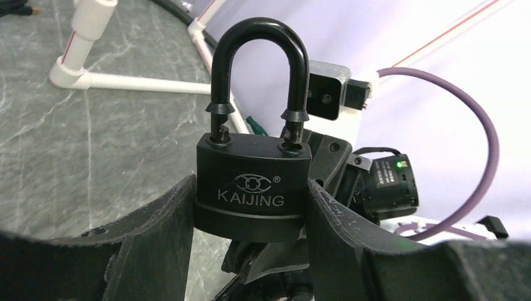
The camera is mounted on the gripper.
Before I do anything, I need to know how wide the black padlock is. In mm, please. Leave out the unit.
41

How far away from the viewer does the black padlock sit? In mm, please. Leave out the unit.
117

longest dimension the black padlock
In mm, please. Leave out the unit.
96

